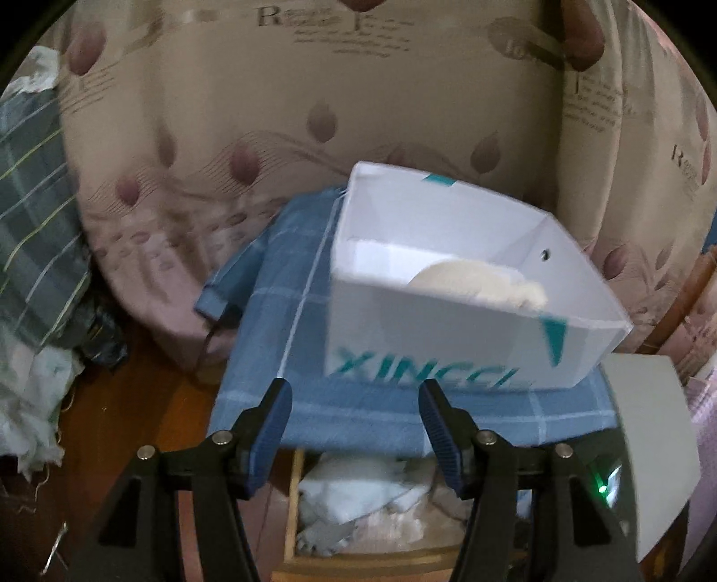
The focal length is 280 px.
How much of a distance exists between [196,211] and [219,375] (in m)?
0.416

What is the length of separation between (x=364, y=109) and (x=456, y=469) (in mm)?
489

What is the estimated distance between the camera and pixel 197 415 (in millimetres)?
618

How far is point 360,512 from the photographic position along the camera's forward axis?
244 mm

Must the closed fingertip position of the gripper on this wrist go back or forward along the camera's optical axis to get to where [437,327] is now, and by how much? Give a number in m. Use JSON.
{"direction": "forward", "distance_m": 0.045}

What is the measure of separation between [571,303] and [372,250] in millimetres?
279

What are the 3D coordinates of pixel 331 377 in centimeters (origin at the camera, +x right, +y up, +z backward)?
(-1.9, -6.0, -23.3)

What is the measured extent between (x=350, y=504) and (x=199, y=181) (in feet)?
1.743

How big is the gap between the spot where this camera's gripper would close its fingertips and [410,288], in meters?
0.062

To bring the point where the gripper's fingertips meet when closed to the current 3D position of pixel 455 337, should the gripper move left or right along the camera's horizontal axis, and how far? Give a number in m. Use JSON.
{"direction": "right", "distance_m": 0.070}

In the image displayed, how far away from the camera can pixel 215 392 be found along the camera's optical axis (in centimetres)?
67.5

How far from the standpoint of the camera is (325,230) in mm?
388

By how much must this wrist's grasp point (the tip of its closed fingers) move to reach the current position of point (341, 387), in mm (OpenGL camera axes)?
(-10, -32, -98)

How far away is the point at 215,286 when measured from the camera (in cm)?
46.2

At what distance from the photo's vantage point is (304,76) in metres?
0.326

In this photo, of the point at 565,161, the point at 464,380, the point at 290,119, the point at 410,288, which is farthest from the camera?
the point at 290,119

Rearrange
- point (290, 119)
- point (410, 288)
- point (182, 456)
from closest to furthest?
point (182, 456) < point (410, 288) < point (290, 119)

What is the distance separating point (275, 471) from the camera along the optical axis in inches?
22.13

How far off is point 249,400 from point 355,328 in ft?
0.352

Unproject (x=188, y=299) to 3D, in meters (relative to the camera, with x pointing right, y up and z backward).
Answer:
(-0.363, 0.021, -0.530)

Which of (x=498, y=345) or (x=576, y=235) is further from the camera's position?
(x=576, y=235)

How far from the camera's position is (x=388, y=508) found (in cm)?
33.2

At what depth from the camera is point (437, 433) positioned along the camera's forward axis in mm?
88

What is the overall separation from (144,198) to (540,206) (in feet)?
2.663

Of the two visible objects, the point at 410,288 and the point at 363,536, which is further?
the point at 363,536

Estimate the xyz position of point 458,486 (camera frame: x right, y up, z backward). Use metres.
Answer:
(0.030, -0.051, -0.063)

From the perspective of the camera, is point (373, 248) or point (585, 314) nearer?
point (585, 314)
